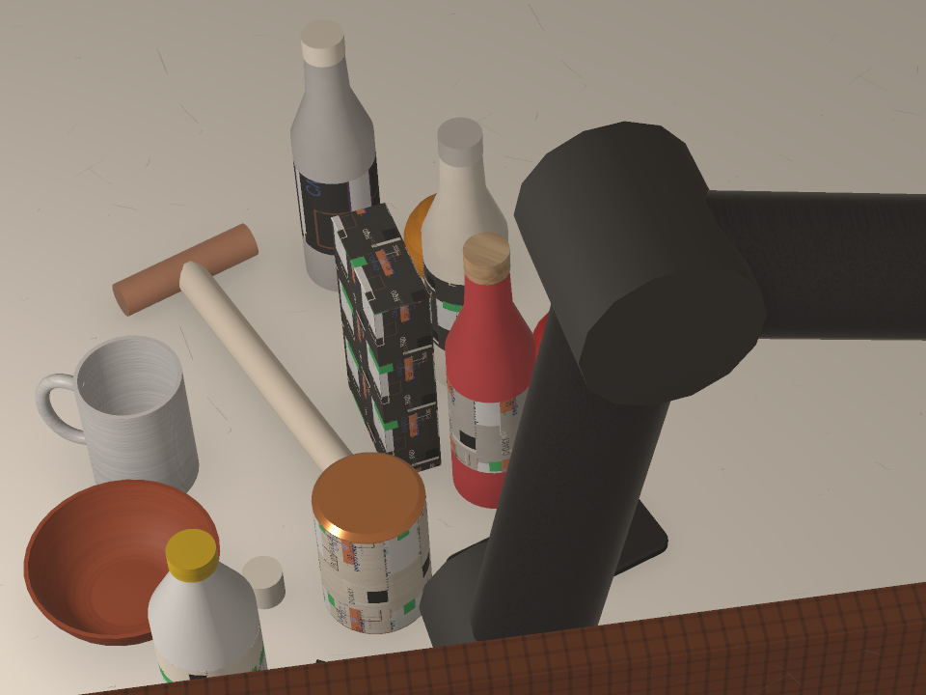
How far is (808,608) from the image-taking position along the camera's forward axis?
3.396 ft

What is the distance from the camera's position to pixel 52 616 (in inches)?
64.97

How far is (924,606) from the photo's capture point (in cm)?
103.4

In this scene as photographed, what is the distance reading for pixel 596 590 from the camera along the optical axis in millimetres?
1419

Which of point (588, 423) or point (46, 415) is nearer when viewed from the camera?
point (588, 423)

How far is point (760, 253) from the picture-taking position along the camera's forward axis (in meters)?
1.25

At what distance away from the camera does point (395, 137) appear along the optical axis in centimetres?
199.7

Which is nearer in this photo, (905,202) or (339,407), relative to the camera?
(905,202)

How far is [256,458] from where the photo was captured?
1789mm

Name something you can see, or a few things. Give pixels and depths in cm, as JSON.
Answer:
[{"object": "box", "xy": [387, 336], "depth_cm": 165.9}, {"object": "can", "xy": [372, 542], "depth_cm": 160.6}]

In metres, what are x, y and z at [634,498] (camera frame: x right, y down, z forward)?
(0.093, 0.082, 1.375)

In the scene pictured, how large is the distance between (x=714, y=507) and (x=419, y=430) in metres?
0.21

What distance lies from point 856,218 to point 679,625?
312mm

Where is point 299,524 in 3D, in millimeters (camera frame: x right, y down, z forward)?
(-113, 123, 1750)

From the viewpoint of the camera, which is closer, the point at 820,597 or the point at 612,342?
the point at 820,597

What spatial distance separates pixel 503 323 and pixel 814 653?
2.048ft

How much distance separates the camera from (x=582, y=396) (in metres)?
1.30

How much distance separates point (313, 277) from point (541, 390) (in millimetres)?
598
